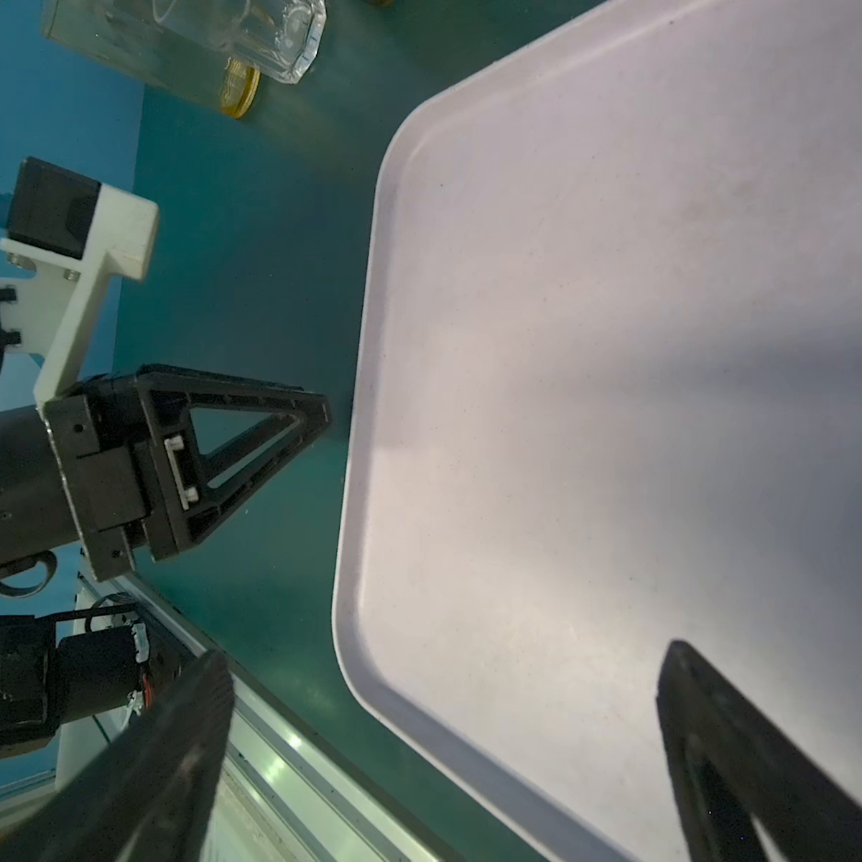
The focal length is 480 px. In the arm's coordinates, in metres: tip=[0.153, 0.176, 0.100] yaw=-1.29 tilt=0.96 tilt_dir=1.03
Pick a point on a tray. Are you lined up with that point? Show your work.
Tray: pixel (711, 374)
Where the gripper would land if lowered vertically: (623, 596)
Offset right in the image ~ 0.033 m
Offset up in the image ~ 0.064 m
Image right, in the arm's axes = (cos(yaw), sin(yaw)) = (cos(-1.29), sin(-1.29)) = (0.277, -0.961)
Image up, in the arm's axes = (-sin(yaw), cos(yaw)) = (0.961, 0.277)
Move = offset right * image right + offset up * image up = 0.033 * (0.277, -0.961) + 0.064 * (0.961, 0.277) = (0.071, -0.014) m
New position = tip + move = (0.153, 0.176) + (0.071, -0.014) = (0.224, 0.162) m
Length of the move = sqrt(0.071**2 + (-0.014)**2) = 0.072 m
Lined up (within 0.02 m)? 0.072 >= 0.02, so no
